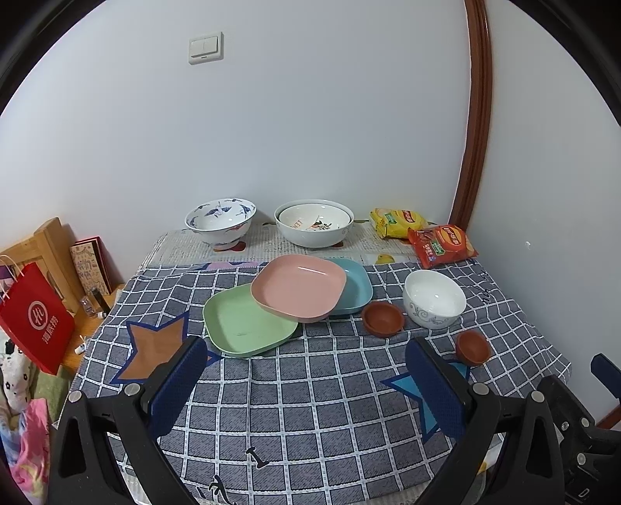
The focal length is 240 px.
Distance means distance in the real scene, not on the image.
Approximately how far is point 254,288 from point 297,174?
1.245 feet

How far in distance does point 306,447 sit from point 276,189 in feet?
1.970

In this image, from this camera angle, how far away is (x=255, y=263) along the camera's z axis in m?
0.499

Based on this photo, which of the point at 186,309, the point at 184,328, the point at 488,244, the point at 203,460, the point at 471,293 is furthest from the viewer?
the point at 488,244

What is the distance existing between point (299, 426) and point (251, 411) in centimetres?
6.3

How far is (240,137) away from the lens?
535 mm

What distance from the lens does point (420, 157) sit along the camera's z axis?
2.021 feet

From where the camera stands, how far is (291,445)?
22.9cm

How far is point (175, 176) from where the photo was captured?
0.562 m

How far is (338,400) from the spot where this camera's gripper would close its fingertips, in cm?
20.9

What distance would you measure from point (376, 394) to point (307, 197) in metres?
0.538

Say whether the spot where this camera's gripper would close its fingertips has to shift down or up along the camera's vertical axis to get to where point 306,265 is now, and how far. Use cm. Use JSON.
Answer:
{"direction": "up", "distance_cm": 4.4}

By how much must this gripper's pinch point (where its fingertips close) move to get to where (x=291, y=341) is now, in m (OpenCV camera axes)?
(-0.022, 0.071, 0.215)

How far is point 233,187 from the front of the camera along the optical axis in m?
0.611

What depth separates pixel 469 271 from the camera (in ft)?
1.685

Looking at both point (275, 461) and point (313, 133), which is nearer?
point (275, 461)

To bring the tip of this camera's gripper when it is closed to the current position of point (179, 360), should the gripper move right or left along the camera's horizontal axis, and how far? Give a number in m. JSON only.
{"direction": "left", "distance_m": 0.050}

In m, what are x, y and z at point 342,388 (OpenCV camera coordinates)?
(0.049, 0.162, 0.298)

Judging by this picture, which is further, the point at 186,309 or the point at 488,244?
the point at 488,244

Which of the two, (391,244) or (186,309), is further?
(391,244)

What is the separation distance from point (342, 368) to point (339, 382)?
0.023 meters

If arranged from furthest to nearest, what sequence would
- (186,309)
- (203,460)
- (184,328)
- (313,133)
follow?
(313,133) > (186,309) > (184,328) > (203,460)

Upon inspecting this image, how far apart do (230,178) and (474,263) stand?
70.7cm

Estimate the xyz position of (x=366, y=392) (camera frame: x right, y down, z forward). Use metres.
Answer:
(0.082, 0.166, 0.290)

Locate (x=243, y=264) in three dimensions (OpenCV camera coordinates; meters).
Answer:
(-0.132, -0.012, 0.492)

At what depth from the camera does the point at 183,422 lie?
0.236 metres

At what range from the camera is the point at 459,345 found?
0.311m
